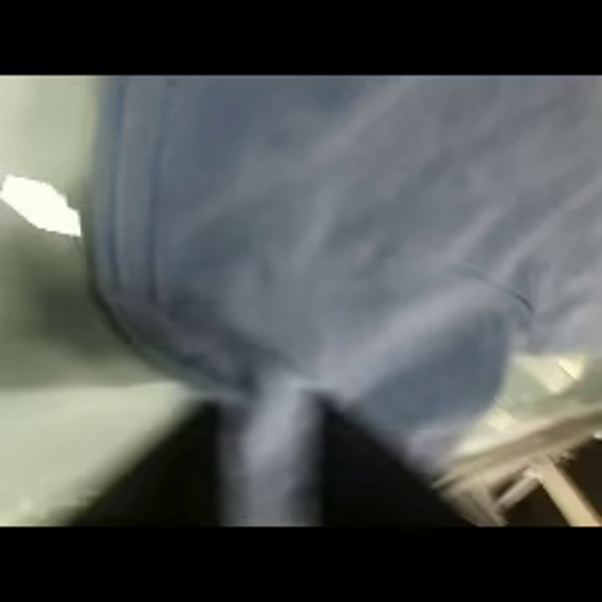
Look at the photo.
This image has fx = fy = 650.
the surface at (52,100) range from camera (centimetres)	9.2
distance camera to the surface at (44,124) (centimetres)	9.4
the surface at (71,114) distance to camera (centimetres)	9.5
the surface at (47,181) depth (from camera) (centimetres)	10.1
